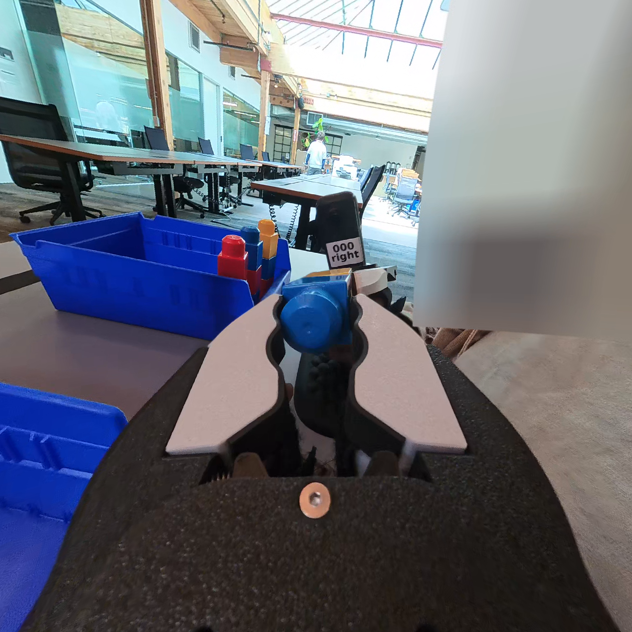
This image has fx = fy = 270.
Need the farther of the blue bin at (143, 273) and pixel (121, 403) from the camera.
the blue bin at (143, 273)
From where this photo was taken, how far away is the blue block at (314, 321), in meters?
0.112 meters
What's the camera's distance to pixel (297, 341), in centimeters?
11.7 centimeters
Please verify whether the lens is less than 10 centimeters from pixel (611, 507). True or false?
false
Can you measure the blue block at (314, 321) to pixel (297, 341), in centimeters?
1.3 centimeters
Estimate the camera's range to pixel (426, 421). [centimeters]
6.8 centimeters
